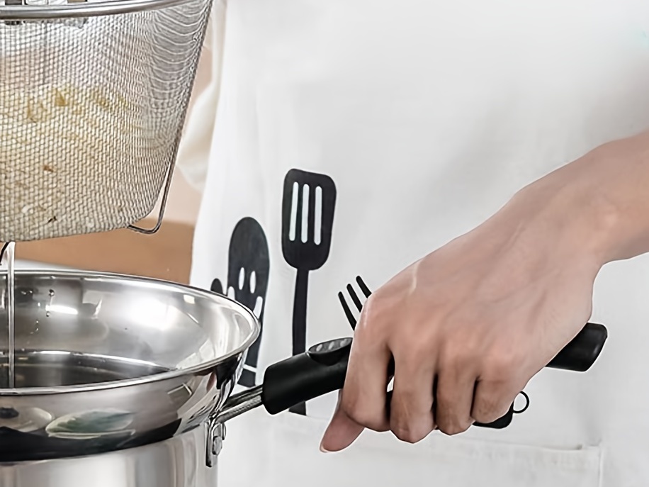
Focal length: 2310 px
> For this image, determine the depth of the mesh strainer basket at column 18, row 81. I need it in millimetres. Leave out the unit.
1138
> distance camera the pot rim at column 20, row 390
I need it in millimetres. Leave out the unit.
973
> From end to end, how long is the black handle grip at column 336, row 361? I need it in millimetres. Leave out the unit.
154
